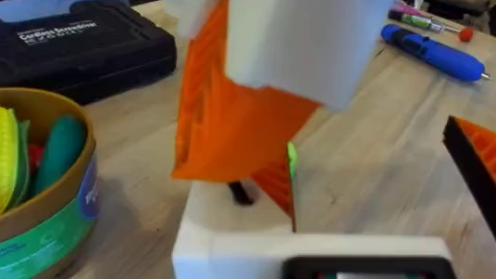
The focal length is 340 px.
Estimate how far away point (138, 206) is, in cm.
31.4
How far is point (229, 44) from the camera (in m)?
0.099
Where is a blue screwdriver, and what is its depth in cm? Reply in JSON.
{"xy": [449, 59], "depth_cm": 60.6}
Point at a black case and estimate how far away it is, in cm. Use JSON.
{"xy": [86, 53], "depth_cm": 39.0}
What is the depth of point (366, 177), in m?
0.389
